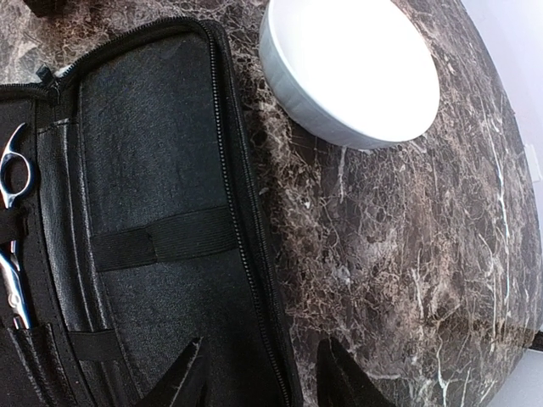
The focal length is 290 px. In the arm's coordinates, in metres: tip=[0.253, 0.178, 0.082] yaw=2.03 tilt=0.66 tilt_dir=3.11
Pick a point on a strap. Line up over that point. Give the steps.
Strap: at (200, 233)
Going straight down, the gripper lands at: (239, 325)
Error right in the image ~ -0.016 m
Error up in the image ~ 0.042 m
Image right, in the arm's axes = (cos(yaw), sin(yaw)) = (cos(2.03), sin(2.03)) = (-0.443, 0.896)
Image up, in the arm's axes = (-sin(yaw), cos(yaw)) = (-0.896, -0.443)
Move = error right * image right + error up * image up = -0.016 * (-0.443, 0.896) + 0.042 * (-0.896, -0.443) = (-0.031, -0.033) m
Target = tip + move = (0.253, 0.178) + (-0.031, -0.033) = (0.222, 0.145) m
Length of the move = sqrt((-0.031)**2 + (-0.033)**2) = 0.045 m
Already lined up (within 0.02 m)? 0.045 >= 0.02, so no
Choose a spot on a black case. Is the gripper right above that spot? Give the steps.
Black case: at (149, 277)
Going straight down, the gripper lands at: (239, 325)
Error right in the image ~ -0.040 m
Error up in the image ~ 0.020 m
Image right, in the arm's axes = (cos(yaw), sin(yaw)) = (cos(2.03), sin(2.03)) = (-0.443, 0.896)
Image up, in the arm's axes = (-sin(yaw), cos(yaw)) = (-0.896, -0.443)
Move = error right * image right + error up * image up = -0.040 * (-0.443, 0.896) + 0.020 * (-0.896, -0.443) = (0.000, -0.045) m
Target = tip + move = (0.253, 0.178) + (0.000, -0.045) = (0.253, 0.133) m
Length of the move = sqrt(0.000**2 + (-0.045)**2) = 0.045 m
Lined up (within 0.02 m)? 0.045 >= 0.02, so no
